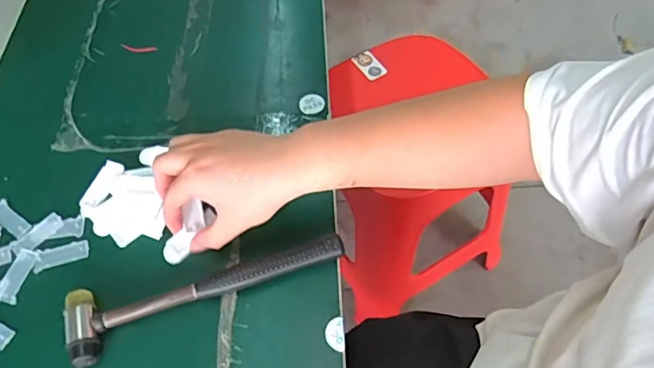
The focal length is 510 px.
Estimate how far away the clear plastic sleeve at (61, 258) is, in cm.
46.9
